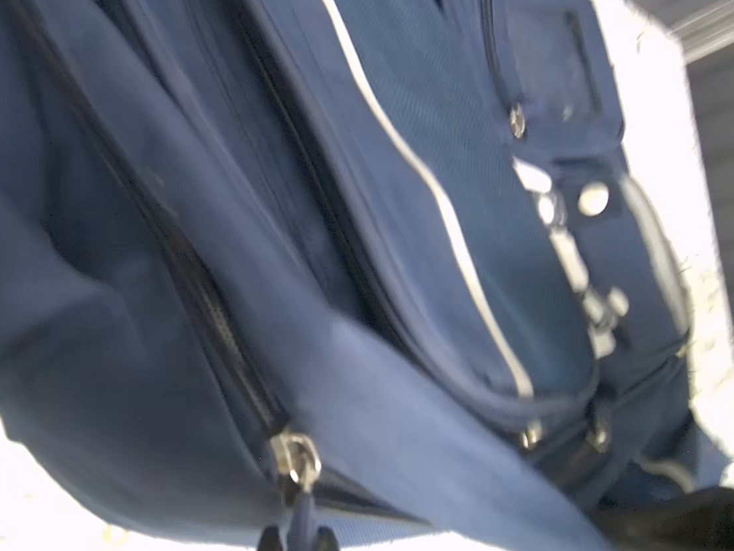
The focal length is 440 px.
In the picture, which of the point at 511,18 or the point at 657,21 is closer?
the point at 511,18

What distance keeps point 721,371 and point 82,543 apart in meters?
0.695

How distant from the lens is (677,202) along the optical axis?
0.608 meters

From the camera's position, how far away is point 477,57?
0.279m

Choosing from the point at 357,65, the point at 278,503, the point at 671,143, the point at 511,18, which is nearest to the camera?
the point at 278,503

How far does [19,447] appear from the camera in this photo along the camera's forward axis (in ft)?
0.462

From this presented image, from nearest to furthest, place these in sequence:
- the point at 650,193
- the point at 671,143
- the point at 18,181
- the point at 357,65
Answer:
1. the point at 18,181
2. the point at 357,65
3. the point at 650,193
4. the point at 671,143

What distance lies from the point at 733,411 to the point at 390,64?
65.3cm

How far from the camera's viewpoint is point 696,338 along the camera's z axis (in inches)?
22.68

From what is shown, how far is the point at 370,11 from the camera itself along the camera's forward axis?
0.178 m

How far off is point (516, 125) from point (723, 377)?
0.507 meters

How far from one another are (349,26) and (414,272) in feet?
0.295

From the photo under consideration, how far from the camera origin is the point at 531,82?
30.8 centimetres

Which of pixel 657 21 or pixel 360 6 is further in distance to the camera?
pixel 657 21

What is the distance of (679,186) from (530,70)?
413 mm

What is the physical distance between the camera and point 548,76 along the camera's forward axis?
32.0 centimetres

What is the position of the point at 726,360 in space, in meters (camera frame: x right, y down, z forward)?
(0.431, 0.100, 0.625)

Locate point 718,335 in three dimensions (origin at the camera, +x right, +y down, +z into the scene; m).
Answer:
(0.420, 0.071, 0.624)

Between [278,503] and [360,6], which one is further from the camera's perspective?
[360,6]

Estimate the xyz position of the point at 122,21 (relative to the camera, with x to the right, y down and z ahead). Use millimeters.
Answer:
(-69, -66, 117)

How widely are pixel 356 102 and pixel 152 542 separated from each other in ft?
0.576

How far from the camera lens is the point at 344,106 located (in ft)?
0.442

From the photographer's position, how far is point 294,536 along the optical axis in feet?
0.261
